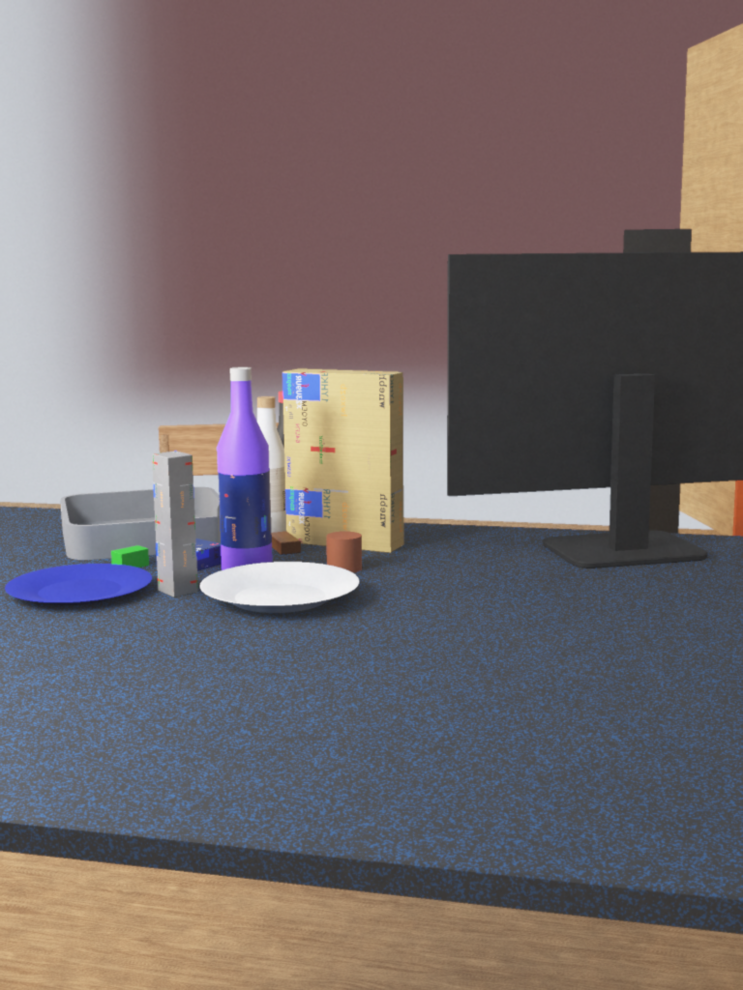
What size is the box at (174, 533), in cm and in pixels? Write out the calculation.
True span ≈ 20.1 cm
Opposite edges: (171, 451), (178, 595)
Apparent span = √((178 - 171)² + (595 - 451)²) = 144 px
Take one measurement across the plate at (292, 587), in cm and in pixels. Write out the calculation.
True span ≈ 21.0 cm
Opposite edges: (200, 587), (355, 587)
Apparent span = 355 - 200 = 155 px
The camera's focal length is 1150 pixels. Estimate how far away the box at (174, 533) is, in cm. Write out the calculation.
Distance from the camera = focal length · true span / apparent span = 1150 · 20.1 / 144 = 160.5 cm
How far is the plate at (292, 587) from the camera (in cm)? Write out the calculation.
Distance from the camera = focal length · true span / apparent span = 1150 · 21.0 / 155 = 155.8 cm
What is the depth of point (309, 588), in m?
1.613
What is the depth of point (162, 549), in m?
1.598
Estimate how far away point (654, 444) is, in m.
1.787
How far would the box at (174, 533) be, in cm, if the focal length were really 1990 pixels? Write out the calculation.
Distance from the camera = focal length · true span / apparent span = 1990 · 20.1 / 144 = 277.8 cm
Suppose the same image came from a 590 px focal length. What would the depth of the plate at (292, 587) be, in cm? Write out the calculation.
Distance from the camera = focal length · true span / apparent span = 590 · 21.0 / 155 = 79.9 cm
